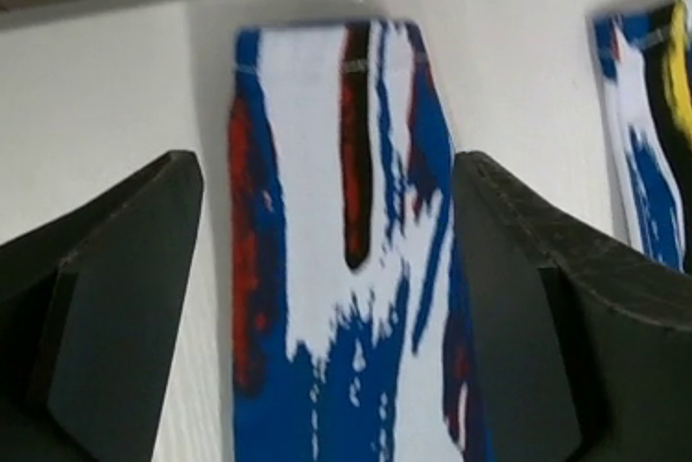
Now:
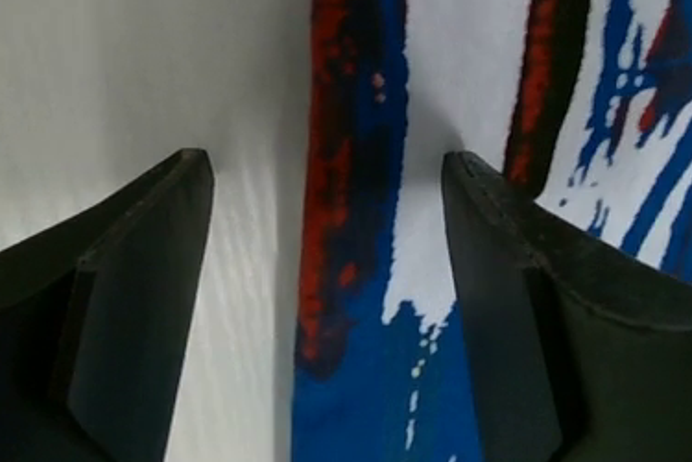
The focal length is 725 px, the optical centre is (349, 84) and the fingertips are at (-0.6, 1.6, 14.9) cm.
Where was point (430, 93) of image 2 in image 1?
[296, 201]
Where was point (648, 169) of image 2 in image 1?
[425, 237]
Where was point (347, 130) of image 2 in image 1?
[252, 227]
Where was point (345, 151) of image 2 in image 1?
[252, 240]
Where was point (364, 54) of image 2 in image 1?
[257, 182]
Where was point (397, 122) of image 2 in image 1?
[280, 220]
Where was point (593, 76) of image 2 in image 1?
[381, 184]
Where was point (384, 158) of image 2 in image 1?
[275, 243]
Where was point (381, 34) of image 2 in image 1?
[265, 169]
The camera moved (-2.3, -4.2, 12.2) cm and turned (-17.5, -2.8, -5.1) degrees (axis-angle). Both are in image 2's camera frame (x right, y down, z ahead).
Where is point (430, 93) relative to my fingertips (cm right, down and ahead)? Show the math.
Match in image 1: (296, 201)
Lens distortion: small
Corrected for the turn = (296, 201) rotated by (17.5, 2.8, 5.1) degrees = (332, -26)
Parallax in y = -26 - 93 = -119 px
Pixels from centre = -26 - 84 = -110 px
Depth = (focal length × move down - pixels from centre × move ahead) / parallax = (725 × (-4.2) - (-110) × 12.2) / (-119) = (-3045 - (-1342)) / (-119) = -1703 / (-119) = 14.3 cm
Right of the camera = (x - centre x) × depth / focal length = (430 - 349) × 14.3 / 725 = 1.6 cm
Down from the camera = (y - centre y) × depth / focal length = (93 - 84) × 14.3 / 725 = 0.2 cm
Offset = (right, down, depth) - fingertips = (1.6, 0.2, 14.3) - (-0.6, 1.6, 14.9) = (2.2, -1.4, -0.6) cm
Would closing now pinch that exact spot? maybe
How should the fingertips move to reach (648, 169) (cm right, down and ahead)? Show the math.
Match in image 1: (425, 237)
Lens distortion: small
Corrected for the turn = (425, 237) rotated by (17.5, 2.8, 5.1) degrees = (456, 21)
Parallax in x = 456 - 648 = -192 px
Pixels from centre = 456 - 349 = 107 px
Depth = (focal length × move right - pixels from centre × move ahead) / parallax = (725 × (-2.3) - 107 × 12.2) / (-192) = (-1667.5 - 1305.4) / (-192) = -2972.9 / (-192) = 15.5 cm
Right of the camera = (x - centre x) × depth / focal length = (648 - 349) × 15.5 / 725 = 6.4 cm
Down from the camera = (y - centre y) × depth / focal length = (169 - 84) × 15.5 / 725 = 1.8 cm
Offset = (right, down, depth) - fingertips = (6.4, 1.8, 15.5) - (-0.6, 1.6, 14.9) = (7.0, 0.2, 0.6) cm
Would closing now pinch that exact spot? no
